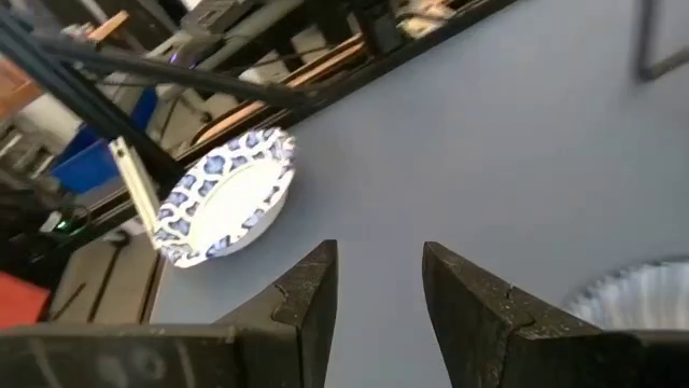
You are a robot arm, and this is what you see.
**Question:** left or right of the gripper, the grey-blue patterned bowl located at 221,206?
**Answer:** Confirmed: left.

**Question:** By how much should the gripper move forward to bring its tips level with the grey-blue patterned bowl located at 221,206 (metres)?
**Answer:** Approximately 0.309 m.

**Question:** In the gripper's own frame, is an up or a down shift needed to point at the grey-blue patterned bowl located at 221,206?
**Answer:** Move the gripper down.

